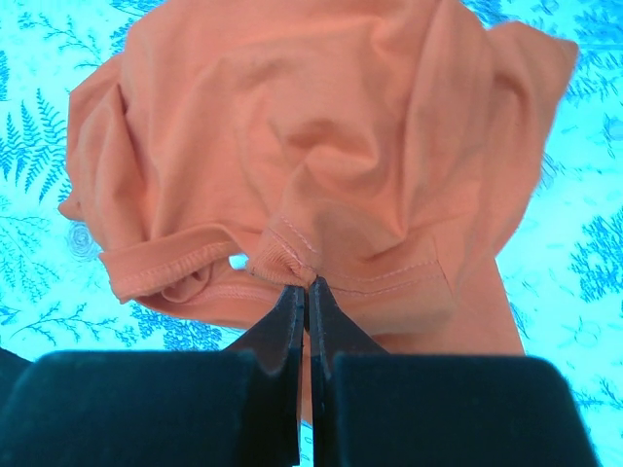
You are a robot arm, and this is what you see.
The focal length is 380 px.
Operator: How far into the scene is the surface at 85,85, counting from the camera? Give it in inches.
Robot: 10.9 in
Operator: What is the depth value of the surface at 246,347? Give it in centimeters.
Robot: 8.0 cm
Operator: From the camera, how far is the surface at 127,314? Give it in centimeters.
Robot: 29.6 cm
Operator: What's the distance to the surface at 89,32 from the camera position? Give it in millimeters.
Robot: 315 mm
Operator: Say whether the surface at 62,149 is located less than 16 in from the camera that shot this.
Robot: yes
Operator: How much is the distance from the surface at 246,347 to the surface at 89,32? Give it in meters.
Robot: 0.350 m
